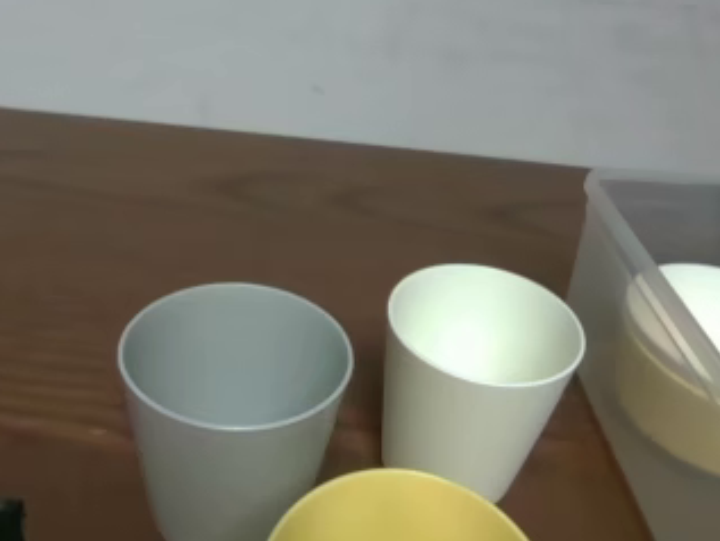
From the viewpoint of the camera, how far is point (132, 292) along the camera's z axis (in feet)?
1.33

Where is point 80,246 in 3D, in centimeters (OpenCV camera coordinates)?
(-16.5, -1.4, 43.6)

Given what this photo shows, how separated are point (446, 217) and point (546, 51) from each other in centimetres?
15.9

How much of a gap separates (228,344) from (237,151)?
31.4 cm

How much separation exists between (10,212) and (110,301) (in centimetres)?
11.3

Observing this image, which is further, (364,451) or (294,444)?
(364,451)

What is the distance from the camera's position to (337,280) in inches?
17.36

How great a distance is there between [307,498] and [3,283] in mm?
274

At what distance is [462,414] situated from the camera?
262 millimetres

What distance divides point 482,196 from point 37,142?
0.33 m

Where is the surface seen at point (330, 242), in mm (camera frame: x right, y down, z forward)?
(-19, -18, 477)

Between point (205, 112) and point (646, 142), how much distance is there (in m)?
0.36

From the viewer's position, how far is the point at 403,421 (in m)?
0.28

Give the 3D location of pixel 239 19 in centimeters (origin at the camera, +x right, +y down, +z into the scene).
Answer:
(-8.9, -18.7, 54.9)

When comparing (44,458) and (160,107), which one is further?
(160,107)

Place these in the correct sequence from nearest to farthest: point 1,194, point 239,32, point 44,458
point 44,458, point 1,194, point 239,32

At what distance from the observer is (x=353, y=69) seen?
571 millimetres

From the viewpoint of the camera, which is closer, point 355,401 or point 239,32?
point 355,401

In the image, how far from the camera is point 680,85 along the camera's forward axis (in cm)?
58.5

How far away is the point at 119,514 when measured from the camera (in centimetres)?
28.7

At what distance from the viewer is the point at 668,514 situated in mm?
300

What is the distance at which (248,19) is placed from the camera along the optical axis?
549 millimetres

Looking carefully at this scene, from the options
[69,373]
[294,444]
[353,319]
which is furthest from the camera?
[353,319]
